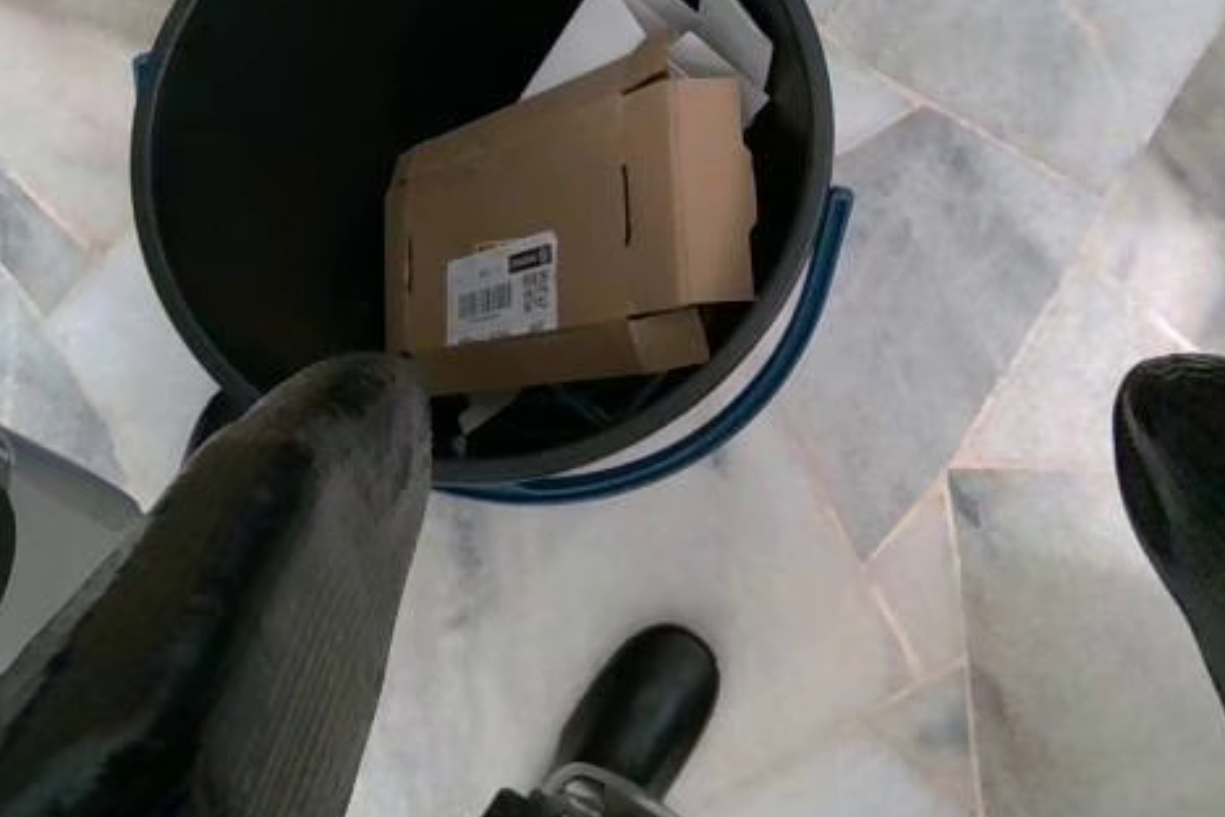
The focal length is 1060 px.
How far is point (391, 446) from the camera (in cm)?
8.7
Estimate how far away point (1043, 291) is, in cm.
68.2
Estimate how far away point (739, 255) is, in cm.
47.2
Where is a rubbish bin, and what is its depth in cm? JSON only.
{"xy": [383, 6], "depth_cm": 52.3}
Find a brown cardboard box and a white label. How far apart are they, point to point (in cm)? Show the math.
Brown cardboard box: pixel (564, 229), depth ≈ 52.4 cm
White label: pixel (501, 289), depth ≈ 56.2 cm
Gap across the image ≈ 4.6 cm
Depth gap = 56.2 − 52.4 = 3.8 cm
Total distance = √(gap across the image² + depth gap²) = √(4.6² + 3.8²) = 6.0 cm
